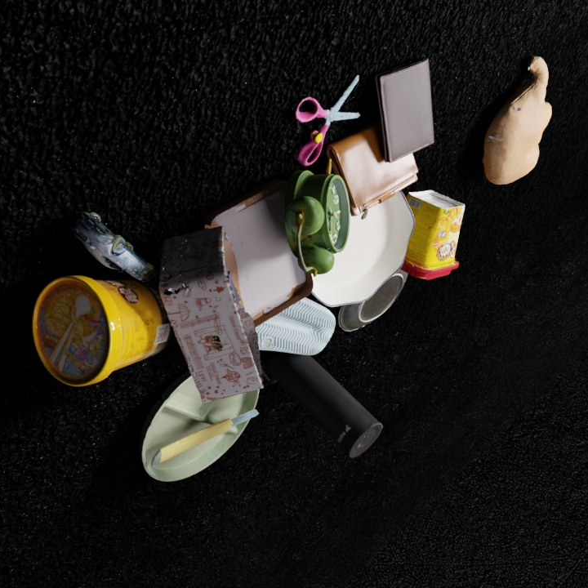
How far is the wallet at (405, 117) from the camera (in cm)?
102.3
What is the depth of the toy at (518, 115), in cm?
128.5
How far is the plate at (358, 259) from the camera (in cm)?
113.5
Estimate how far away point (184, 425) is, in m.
1.164
